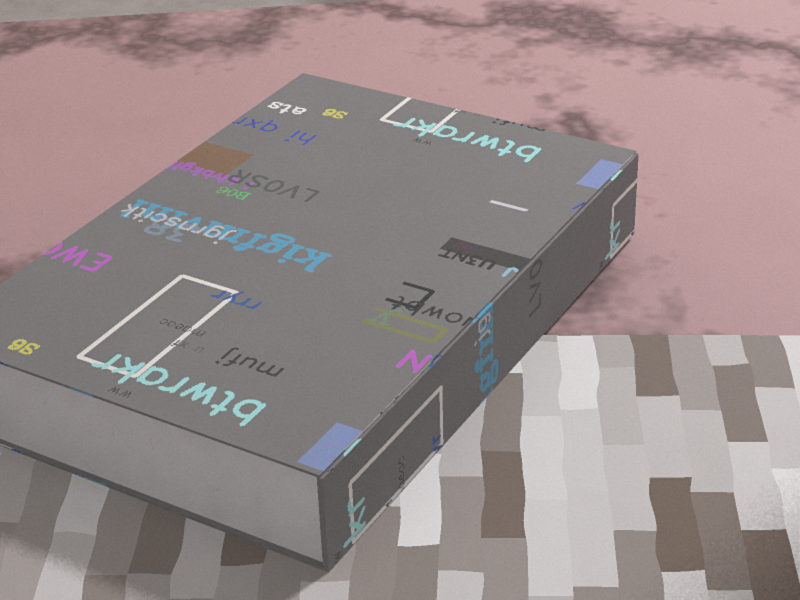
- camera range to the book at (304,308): 542 millimetres
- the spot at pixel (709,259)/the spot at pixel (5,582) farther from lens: the spot at pixel (709,259)
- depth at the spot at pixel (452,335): 527 millimetres
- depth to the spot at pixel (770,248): 638 millimetres
